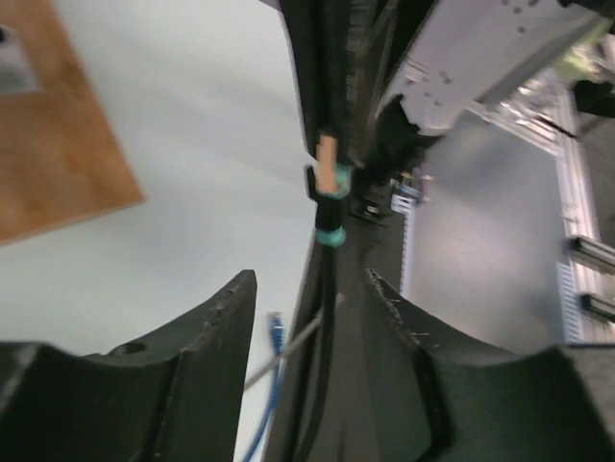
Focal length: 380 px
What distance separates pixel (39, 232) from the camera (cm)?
39.8
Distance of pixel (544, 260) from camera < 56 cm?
no
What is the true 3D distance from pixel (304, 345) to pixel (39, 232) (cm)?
32.2
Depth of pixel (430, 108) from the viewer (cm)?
44.7
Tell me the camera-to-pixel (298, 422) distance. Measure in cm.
43.1
